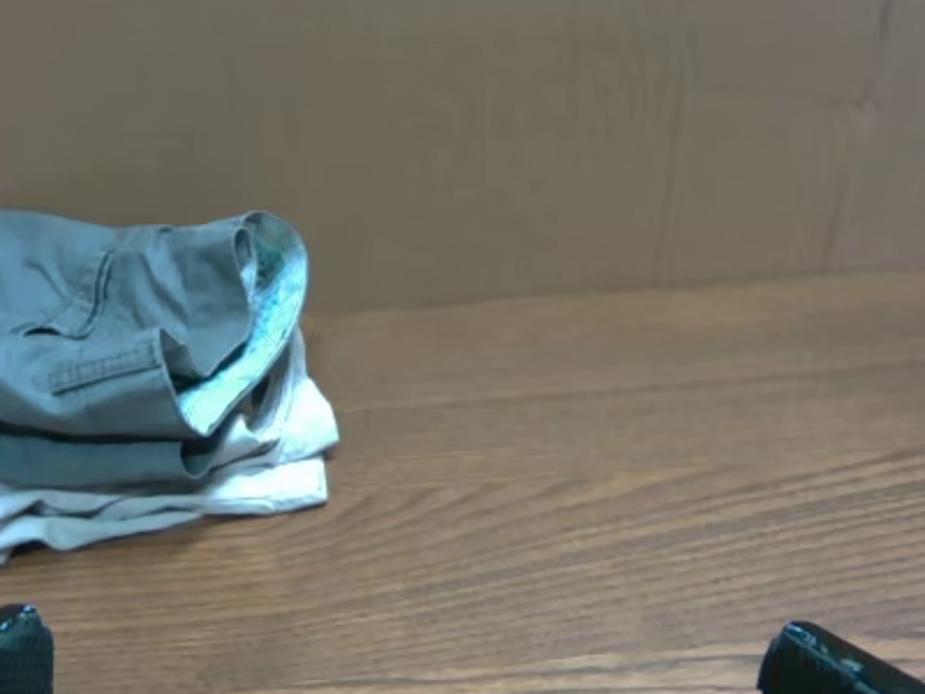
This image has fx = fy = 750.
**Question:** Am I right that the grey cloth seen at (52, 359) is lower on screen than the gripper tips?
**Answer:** no

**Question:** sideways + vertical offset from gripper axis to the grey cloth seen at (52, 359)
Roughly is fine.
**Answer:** left by 16 cm, then down by 6 cm

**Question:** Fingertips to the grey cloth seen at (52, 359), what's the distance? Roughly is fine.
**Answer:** 29 cm

